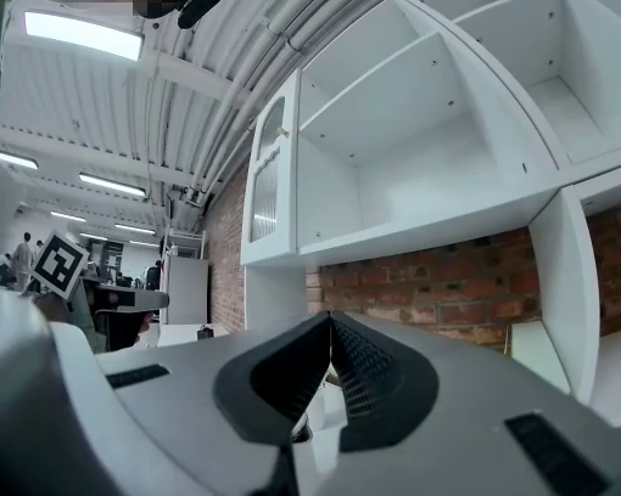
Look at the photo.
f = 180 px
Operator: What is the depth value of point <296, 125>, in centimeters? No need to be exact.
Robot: 43 centimeters
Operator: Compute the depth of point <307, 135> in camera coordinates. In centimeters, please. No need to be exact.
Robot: 44 centimeters
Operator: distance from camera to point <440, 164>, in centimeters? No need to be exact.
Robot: 36 centimeters
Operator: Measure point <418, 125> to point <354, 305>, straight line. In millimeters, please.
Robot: 600 millimeters
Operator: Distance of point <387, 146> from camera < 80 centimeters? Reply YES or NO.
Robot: YES
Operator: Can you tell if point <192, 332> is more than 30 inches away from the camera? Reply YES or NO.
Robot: YES
